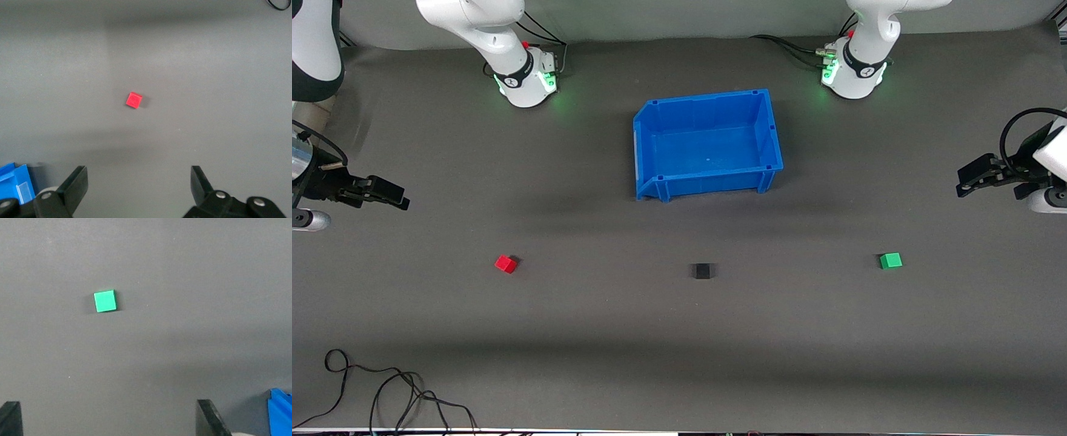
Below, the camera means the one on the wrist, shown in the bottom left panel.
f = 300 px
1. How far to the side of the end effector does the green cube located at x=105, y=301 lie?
Left: 33 mm
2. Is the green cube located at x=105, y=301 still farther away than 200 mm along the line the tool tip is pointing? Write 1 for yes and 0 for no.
1
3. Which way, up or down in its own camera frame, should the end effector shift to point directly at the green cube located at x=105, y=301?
Up
